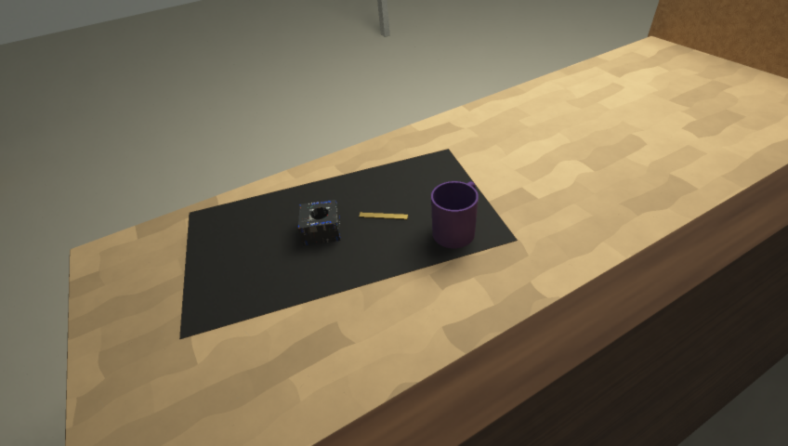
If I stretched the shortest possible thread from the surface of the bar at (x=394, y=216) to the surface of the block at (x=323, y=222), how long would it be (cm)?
3.6 cm
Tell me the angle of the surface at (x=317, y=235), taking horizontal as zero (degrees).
90 degrees
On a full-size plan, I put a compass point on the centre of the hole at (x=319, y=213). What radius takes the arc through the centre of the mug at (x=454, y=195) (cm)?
23.2 cm
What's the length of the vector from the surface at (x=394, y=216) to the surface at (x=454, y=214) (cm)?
15.1 cm
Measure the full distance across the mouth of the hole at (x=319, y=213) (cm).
3.2 cm
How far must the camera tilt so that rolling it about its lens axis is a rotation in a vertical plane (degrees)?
43 degrees
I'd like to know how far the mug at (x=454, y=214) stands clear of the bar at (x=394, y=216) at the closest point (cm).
5.3 cm
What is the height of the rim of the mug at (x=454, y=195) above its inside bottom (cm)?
7.8 cm
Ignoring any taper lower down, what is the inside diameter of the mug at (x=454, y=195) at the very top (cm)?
6.9 cm
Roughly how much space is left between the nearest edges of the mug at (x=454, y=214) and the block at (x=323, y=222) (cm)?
16.1 cm
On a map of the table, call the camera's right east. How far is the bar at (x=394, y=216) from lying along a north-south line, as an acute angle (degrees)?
77 degrees
